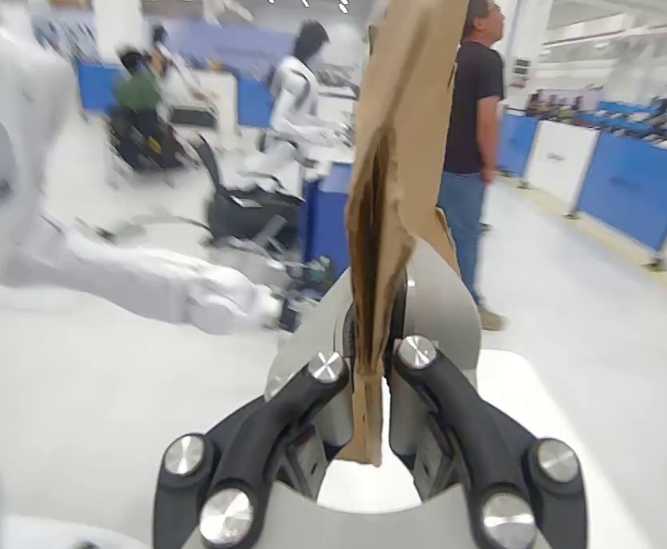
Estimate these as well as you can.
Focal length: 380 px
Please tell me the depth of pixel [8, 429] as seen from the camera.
1.46 m
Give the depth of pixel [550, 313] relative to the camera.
2.56 m
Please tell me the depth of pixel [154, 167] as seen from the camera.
4.29 m
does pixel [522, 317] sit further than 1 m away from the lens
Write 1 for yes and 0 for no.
1
